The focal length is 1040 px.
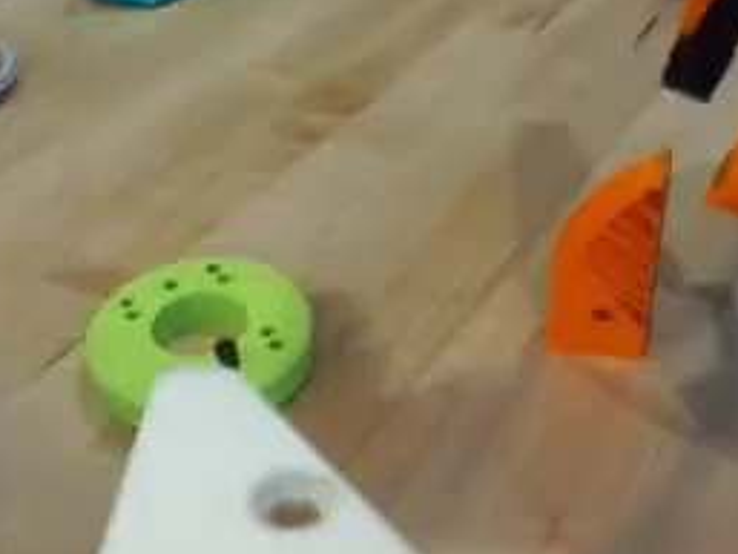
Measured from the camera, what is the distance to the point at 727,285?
447mm

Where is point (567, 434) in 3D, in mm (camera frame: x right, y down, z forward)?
(74, 58, 387)

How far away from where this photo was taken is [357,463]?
0.381m

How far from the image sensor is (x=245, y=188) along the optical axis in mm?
523

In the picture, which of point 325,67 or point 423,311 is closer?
point 423,311

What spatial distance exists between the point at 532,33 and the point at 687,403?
318mm

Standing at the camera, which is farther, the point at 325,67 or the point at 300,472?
the point at 325,67

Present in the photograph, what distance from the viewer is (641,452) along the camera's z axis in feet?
1.238

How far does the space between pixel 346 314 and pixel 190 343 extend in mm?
65

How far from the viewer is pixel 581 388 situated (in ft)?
1.322

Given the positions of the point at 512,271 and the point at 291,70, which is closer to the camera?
the point at 512,271

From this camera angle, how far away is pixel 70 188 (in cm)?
53.1

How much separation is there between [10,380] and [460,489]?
0.186 m

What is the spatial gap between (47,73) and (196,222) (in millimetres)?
193

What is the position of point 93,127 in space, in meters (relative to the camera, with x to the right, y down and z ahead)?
(-0.150, -0.082, 0.576)

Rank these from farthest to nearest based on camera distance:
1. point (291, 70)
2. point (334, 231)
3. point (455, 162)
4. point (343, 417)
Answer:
point (291, 70) → point (455, 162) → point (334, 231) → point (343, 417)

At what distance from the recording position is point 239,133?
1.855ft

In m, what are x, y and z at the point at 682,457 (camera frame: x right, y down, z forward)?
(0.113, 0.065, 0.375)

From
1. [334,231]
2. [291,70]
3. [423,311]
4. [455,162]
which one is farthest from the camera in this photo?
[291,70]

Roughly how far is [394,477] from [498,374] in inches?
2.55

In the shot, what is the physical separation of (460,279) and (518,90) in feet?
0.570

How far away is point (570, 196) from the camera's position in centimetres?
50.4

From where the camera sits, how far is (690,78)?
1.327 ft
